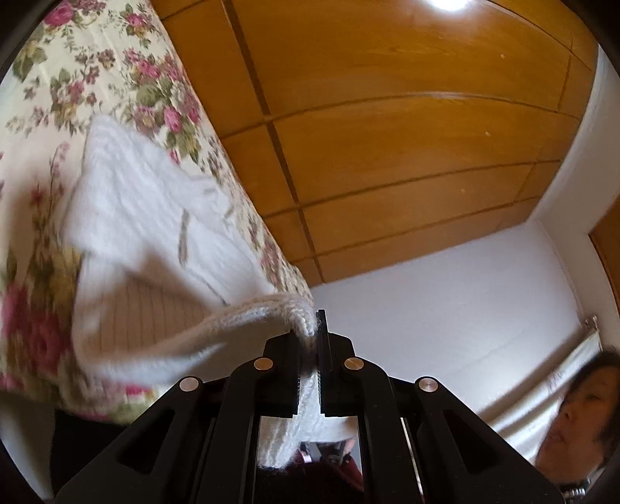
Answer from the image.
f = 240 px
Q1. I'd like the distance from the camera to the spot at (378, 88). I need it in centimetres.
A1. 52.1 cm.

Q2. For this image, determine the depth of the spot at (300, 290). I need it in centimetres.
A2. The spot at (300, 290) sits about 119.6 cm away.

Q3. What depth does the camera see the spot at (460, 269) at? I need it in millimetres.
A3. The spot at (460, 269) sits about 1393 mm away.

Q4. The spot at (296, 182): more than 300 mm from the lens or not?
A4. Yep

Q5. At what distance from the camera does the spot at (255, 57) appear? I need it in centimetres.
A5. About 39.9 cm.

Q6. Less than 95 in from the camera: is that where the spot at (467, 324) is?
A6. Yep

